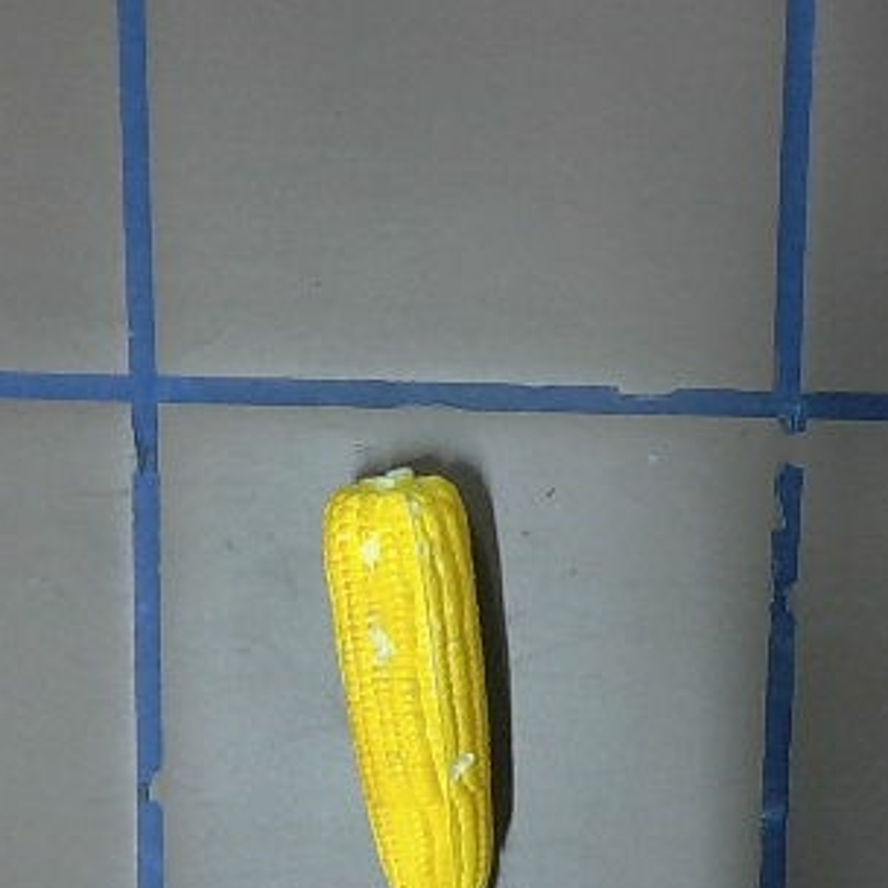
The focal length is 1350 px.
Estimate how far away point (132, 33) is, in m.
0.470
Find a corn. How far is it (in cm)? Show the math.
Pixel: (416, 708)
Opposite edges: (351, 730), (487, 712)
Size in pixels = √((487 − 351)² + (730 − 712)²) = 137 px
Physical size ≈ 4.6 cm
Depth = focal length × physical size / size in pixels = 1350 × 4.6 / 137 = 45.3 cm
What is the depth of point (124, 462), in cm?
48.8
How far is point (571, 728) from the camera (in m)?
0.493
